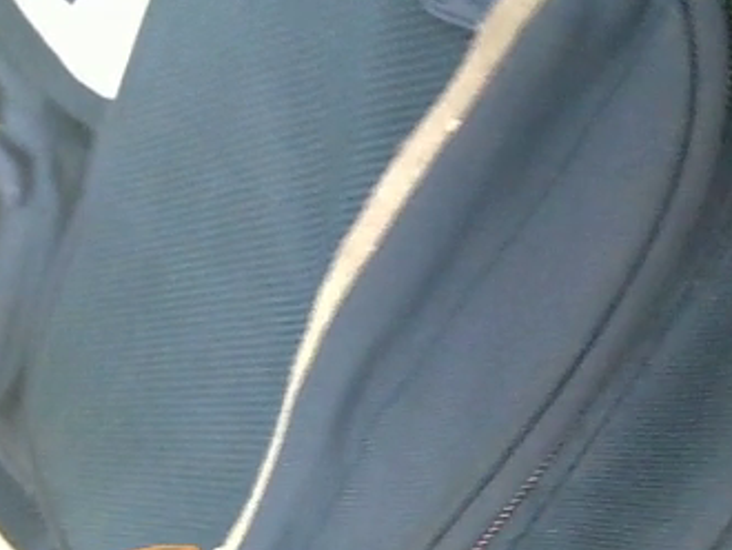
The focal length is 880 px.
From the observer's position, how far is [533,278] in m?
0.155

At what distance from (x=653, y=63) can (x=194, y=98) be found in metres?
0.124

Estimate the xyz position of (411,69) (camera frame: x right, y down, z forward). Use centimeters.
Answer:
(0.9, -4.0, 17.0)

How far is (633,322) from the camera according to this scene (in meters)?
0.150

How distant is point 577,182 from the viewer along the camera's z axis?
0.490ft

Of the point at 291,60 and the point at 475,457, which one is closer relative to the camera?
the point at 475,457

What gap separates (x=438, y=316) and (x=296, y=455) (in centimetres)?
4.6

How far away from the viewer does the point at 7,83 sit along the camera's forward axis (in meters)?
0.279

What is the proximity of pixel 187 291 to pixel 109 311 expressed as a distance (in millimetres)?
40

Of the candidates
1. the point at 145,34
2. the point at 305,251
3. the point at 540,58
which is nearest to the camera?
the point at 540,58

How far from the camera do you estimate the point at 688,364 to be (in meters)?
0.153

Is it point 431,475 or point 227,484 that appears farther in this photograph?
point 227,484

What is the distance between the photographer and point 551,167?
15.1cm

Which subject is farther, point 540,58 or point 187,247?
point 187,247

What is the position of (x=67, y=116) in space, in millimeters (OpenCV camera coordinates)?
(-84, -46, 264)

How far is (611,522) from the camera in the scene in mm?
163

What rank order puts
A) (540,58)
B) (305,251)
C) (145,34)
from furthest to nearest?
(145,34), (305,251), (540,58)

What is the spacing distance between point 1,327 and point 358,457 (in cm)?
17.2

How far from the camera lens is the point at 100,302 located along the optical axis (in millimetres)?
265

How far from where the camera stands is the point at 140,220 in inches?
9.69

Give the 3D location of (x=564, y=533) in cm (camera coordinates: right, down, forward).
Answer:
(3.9, 5.1, 16.8)

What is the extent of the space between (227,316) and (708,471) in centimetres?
12.1
